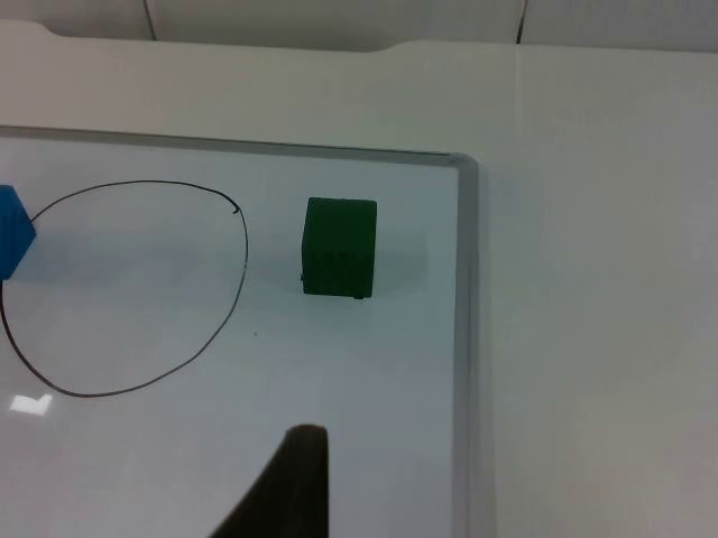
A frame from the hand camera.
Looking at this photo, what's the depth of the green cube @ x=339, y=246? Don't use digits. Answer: Forty-five centimetres.
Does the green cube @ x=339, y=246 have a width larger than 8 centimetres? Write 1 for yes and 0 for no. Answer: 0
